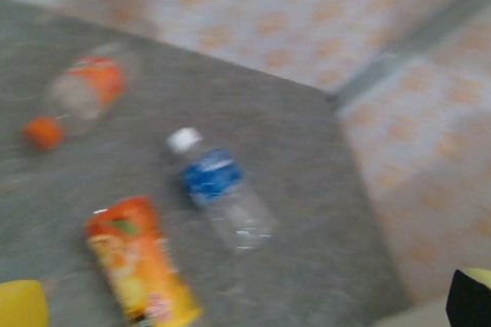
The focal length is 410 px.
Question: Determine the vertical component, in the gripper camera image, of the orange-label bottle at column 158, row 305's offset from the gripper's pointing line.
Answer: down by 20.8 cm

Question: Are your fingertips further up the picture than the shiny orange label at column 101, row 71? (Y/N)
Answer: N

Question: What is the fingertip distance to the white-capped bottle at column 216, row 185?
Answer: ~37.2 cm

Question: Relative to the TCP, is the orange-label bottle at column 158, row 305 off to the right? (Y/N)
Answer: N

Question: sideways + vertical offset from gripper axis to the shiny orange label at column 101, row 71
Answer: left by 15.7 cm, then down by 5.4 cm

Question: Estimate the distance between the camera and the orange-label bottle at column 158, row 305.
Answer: ~34.9 cm

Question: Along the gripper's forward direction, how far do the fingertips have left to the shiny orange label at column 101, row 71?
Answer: ~35.8 cm

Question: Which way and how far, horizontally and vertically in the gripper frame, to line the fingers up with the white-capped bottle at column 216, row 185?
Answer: left by 3.3 cm, then down by 17.7 cm

